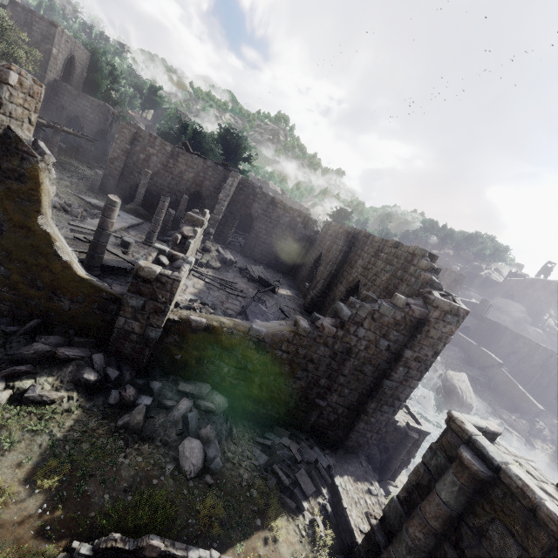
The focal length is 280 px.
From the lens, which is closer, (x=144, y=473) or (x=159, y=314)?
(x=144, y=473)

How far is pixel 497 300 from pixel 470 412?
55062mm

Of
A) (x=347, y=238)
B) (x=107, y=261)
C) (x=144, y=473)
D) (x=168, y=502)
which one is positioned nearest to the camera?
(x=168, y=502)

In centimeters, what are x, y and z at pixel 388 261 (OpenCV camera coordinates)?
(558, -87, 1423)

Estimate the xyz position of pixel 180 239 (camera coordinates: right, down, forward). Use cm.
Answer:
(-377, -153, 1073)

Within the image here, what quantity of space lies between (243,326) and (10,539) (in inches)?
268

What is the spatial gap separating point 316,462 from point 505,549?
592cm

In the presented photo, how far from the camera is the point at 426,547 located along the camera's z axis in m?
6.21

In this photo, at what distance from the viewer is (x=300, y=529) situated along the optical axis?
8.20 metres

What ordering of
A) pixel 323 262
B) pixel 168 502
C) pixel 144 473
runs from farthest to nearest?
pixel 323 262 → pixel 144 473 → pixel 168 502

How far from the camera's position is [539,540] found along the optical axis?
4.83 m

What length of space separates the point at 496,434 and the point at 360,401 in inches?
189

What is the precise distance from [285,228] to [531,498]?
25485 mm

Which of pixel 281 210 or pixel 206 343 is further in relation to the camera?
pixel 281 210

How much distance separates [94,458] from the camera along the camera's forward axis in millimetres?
6727

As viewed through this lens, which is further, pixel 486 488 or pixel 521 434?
pixel 521 434

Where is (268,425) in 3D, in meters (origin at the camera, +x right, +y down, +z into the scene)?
(-0.43, 5.79, 11.06)

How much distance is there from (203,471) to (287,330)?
4888 mm

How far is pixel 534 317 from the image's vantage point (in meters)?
67.9

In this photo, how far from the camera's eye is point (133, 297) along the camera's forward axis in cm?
853

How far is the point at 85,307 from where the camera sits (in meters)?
8.80

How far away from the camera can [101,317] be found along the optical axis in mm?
8930

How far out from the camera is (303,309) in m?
20.5
